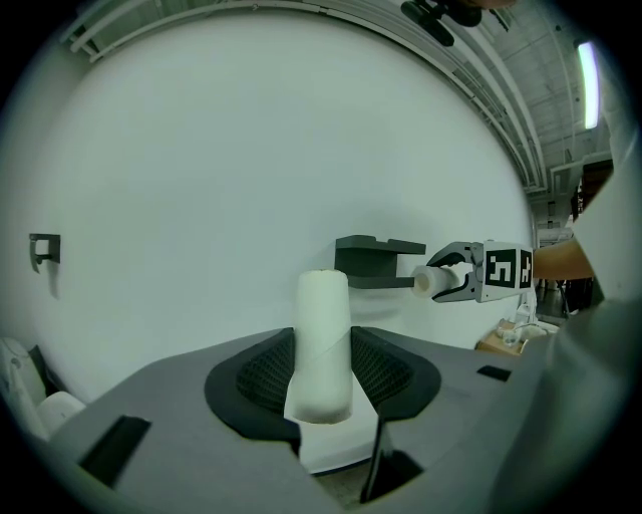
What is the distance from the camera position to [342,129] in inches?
12.99

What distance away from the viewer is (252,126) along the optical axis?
274mm

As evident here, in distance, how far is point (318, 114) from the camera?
1.029 feet

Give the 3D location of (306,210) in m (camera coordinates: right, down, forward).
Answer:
(-0.032, -0.096, 0.310)

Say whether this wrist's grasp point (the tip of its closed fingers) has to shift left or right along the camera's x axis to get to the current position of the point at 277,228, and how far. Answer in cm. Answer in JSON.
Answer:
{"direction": "left", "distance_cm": 9.7}

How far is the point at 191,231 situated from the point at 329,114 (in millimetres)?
444

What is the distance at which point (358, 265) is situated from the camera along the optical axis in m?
0.33

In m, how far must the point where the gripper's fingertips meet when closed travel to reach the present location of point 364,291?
0.26

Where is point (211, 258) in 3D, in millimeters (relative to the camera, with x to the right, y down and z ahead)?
(-220, 5, 263)

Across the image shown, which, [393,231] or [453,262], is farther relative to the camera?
[393,231]

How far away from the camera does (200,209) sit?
254 mm

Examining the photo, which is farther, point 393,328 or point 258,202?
point 393,328

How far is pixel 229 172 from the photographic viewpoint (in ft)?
0.88

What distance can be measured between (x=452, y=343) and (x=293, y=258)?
2.449 ft

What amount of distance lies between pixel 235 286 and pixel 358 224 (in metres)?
0.30

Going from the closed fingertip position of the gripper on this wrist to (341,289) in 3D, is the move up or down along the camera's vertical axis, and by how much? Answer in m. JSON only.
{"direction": "up", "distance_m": 0.030}

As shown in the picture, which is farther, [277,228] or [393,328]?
[393,328]

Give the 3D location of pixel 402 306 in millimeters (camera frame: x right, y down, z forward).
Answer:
(227, 143, 383)

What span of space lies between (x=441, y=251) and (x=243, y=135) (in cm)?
51.1

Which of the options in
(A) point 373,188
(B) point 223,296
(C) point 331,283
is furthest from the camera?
(A) point 373,188

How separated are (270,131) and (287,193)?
0.554 ft

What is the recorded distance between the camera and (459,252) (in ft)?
0.79

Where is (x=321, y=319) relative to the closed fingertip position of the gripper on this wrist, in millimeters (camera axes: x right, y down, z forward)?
(-8, -12, -16)

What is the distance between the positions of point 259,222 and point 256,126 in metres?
0.24

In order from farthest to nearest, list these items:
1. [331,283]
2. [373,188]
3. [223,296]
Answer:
[373,188] > [223,296] > [331,283]

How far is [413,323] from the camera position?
15.67 inches

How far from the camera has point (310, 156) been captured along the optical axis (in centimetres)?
31.0
